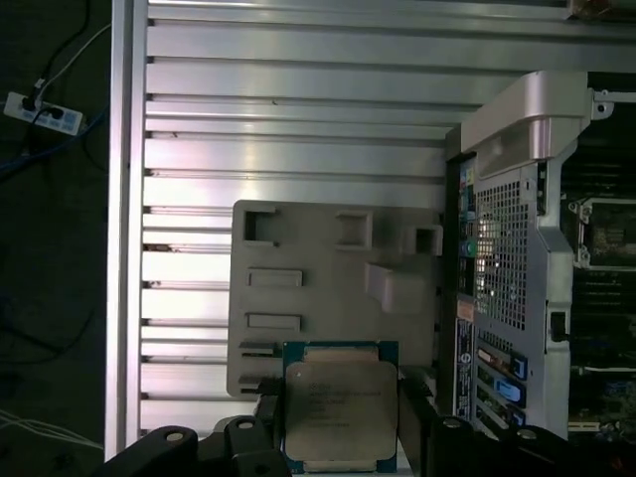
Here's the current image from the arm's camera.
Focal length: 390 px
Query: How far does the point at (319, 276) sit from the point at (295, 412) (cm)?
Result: 27.1 cm
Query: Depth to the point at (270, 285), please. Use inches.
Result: 15.8 in
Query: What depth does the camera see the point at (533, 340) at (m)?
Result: 0.269 m
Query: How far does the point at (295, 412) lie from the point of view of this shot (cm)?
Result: 14.3 cm
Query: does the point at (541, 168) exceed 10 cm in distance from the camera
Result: yep
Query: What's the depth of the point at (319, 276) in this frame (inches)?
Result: 16.2 in
